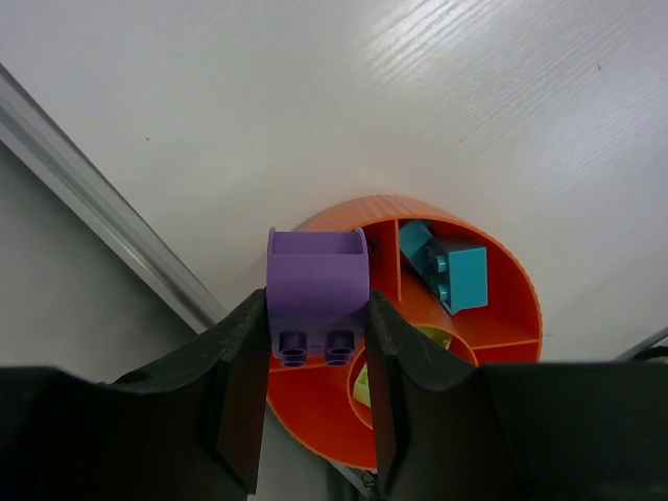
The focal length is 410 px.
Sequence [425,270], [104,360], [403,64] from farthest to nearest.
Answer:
1. [104,360]
2. [403,64]
3. [425,270]

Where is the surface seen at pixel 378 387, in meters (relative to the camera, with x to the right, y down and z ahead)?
(0.010, 0.034, 0.101)

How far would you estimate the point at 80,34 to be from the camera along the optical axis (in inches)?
9.52

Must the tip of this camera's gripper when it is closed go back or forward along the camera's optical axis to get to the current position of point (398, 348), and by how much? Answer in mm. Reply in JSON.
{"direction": "back", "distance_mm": 58}

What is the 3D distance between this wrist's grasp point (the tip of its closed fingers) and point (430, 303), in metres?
0.080

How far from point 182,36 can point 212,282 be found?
15.9cm

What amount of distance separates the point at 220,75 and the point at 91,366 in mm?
227

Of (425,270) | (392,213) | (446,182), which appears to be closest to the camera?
(392,213)

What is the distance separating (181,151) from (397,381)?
23.7 cm

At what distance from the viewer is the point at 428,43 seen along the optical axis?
25.4 centimetres

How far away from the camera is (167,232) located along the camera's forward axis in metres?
0.278

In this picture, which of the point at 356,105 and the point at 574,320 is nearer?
the point at 356,105

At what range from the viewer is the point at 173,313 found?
38.2 centimetres

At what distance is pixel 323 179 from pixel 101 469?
0.241 m

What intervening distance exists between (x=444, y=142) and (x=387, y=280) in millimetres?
121

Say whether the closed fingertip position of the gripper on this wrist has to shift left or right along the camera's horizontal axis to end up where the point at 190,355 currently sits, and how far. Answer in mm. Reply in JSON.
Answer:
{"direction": "left", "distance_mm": 25}

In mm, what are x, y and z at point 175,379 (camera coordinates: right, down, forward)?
(-29, 23, 73)

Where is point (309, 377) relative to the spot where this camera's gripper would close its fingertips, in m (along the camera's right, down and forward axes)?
(-0.011, 0.059, 0.101)

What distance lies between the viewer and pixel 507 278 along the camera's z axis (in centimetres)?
21.4

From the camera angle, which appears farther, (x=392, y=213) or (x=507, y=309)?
(x=507, y=309)

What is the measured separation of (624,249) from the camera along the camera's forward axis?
0.303m

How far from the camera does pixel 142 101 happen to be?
25.4 cm

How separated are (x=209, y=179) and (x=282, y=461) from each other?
0.298 metres

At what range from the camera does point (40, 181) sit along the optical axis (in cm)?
30.5

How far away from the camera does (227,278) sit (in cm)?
29.1

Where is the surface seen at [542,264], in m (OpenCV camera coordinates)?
(0.152, 0.010, 0.302)
